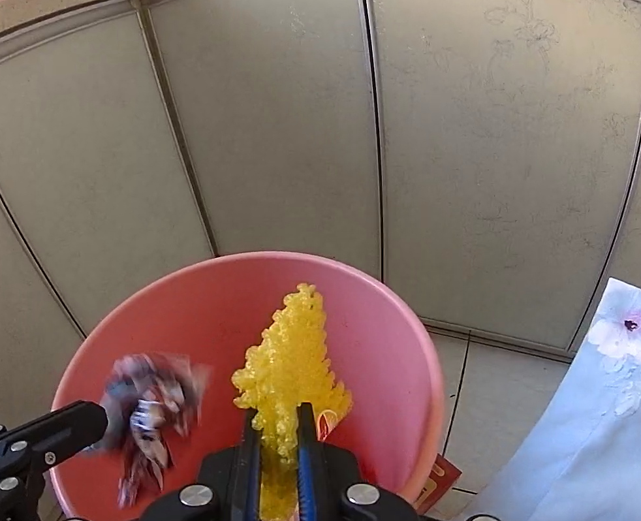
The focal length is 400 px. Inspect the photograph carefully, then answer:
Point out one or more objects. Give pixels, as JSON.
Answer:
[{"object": "yellow foam net", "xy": [291, 365]}]

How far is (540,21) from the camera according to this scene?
0.389 metres

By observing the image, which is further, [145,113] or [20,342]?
[145,113]

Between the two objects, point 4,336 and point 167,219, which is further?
point 167,219

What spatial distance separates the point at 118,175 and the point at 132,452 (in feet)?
1.816

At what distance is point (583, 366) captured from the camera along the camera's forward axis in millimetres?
200

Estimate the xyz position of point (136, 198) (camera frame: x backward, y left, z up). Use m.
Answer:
(-0.637, 0.313, 0.115)

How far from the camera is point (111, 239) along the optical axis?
59.9 centimetres

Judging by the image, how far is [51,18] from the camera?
399 mm

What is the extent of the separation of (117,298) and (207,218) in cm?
27.6

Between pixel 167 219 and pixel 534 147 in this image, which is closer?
pixel 534 147

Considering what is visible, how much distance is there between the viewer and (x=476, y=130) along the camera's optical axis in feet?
1.714

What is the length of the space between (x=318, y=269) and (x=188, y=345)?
4.65 inches

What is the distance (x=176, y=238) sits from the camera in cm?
75.5

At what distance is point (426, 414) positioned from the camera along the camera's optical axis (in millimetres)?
180

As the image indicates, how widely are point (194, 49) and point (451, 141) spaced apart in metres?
0.435

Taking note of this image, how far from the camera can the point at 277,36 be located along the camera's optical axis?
53.5 centimetres

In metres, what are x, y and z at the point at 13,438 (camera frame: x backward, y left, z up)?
(-0.107, 0.115, -0.064)
